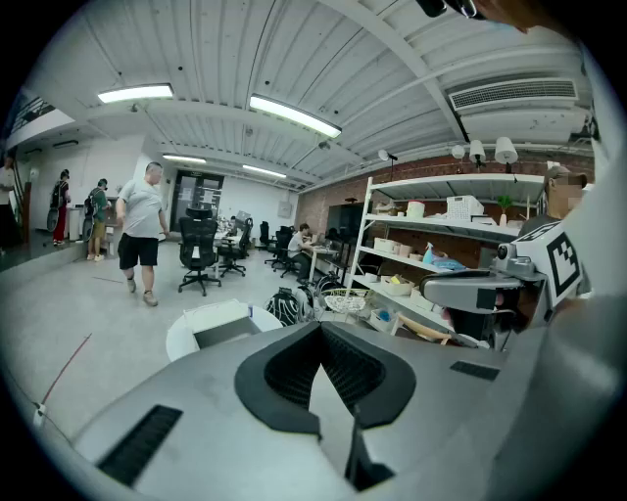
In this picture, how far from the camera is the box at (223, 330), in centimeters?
Approximately 47.3 centimeters.

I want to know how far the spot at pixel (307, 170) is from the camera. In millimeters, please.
Somewhere near 4156 millimeters.

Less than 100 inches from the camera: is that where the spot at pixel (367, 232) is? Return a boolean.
true

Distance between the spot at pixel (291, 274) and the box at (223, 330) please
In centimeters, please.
It comes to 295.1 centimeters.

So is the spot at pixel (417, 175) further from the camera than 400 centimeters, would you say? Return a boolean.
false

